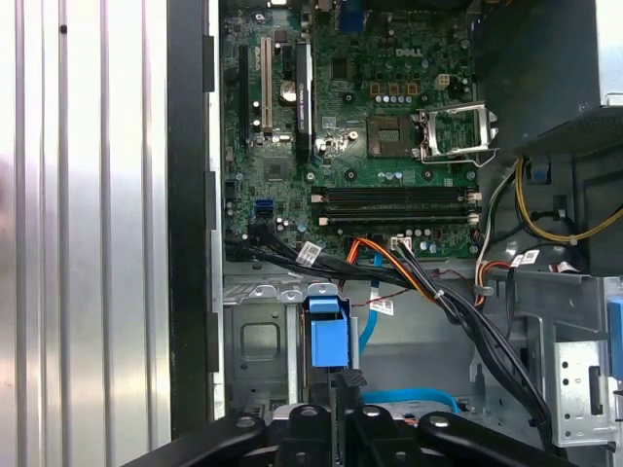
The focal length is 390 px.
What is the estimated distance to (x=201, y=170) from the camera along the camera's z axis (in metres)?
0.203

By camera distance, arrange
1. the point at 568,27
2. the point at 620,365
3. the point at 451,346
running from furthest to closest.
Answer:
the point at 451,346 > the point at 568,27 > the point at 620,365

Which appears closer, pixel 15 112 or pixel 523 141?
pixel 523 141

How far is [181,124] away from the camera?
20.3 cm

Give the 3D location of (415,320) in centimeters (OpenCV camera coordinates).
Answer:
(10.5, 8.1, 38.5)

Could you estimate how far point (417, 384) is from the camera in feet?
1.251

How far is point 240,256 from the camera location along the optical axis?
345 mm

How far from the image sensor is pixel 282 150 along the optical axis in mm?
365

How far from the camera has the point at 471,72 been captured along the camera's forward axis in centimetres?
38.0

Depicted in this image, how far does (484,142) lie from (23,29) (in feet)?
1.493

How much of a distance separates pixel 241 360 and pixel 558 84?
34.5 centimetres

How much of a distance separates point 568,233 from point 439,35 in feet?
0.776

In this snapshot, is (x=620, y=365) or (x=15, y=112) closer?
(x=620, y=365)

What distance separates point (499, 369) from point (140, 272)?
0.317 meters

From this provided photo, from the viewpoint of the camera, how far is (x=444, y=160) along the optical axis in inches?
14.68

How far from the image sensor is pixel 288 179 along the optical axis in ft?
1.192

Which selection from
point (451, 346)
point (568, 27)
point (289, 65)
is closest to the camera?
point (568, 27)

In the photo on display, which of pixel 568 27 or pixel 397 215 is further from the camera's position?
pixel 397 215

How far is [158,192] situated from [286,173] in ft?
0.417

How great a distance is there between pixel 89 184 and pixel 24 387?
20.0 centimetres

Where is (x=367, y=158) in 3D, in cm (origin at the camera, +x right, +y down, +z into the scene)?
(5.5, -7.8, 37.0)

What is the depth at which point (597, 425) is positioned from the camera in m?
0.224

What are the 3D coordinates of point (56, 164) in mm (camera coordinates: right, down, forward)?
(-244, -72, 368)
